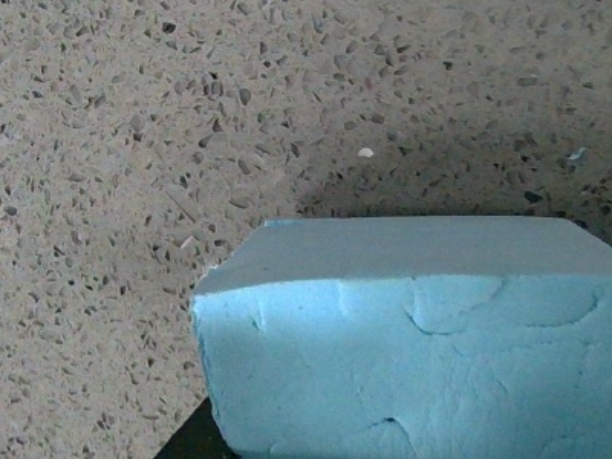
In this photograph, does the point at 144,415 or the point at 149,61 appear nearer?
the point at 144,415

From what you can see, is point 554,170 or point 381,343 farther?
point 554,170

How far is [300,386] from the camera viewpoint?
0.232 ft

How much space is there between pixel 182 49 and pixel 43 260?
6.3 cm

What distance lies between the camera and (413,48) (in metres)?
0.129

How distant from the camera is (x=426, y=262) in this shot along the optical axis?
0.073m

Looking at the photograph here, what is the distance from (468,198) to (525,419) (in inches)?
2.71

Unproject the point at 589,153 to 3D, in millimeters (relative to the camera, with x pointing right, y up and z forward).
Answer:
(60, 16, 123)

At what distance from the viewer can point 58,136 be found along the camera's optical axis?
0.152 metres

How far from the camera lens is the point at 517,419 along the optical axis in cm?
6.8

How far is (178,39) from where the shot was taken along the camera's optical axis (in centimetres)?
14.2

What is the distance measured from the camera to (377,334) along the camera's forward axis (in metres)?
0.068

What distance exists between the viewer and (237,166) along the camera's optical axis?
0.141m

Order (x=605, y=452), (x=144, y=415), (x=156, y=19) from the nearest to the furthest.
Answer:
(x=605, y=452), (x=144, y=415), (x=156, y=19)

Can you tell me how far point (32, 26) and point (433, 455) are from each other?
136 mm

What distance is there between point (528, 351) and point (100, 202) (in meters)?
0.115

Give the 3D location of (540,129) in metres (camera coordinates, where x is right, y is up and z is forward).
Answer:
(0.050, 0.021, 0.125)

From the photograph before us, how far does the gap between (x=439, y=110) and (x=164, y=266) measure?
0.074 meters

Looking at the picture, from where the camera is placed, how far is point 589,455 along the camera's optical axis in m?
0.068

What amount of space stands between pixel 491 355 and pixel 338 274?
1.9cm

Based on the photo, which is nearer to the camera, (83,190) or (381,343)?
(381,343)

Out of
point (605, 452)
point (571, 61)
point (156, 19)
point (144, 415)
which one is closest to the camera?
point (605, 452)

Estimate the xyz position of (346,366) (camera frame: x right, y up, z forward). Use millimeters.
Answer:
(5, -15, 69)
